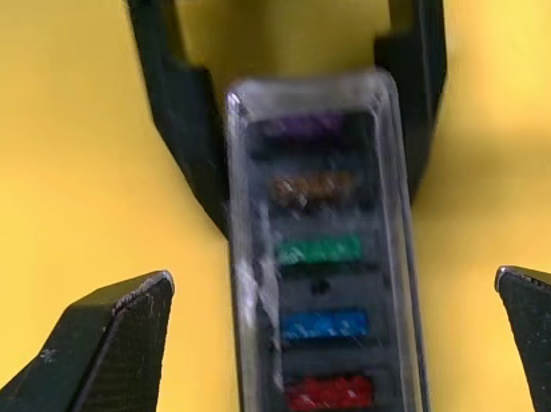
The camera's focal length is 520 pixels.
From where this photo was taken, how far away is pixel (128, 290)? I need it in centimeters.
8.5 cm
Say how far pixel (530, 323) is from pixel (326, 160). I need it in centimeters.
5.8 cm
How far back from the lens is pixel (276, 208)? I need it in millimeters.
125 mm
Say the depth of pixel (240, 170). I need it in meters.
0.126 m
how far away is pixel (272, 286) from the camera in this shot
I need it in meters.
0.122 m
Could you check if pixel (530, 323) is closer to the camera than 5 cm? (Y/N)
N
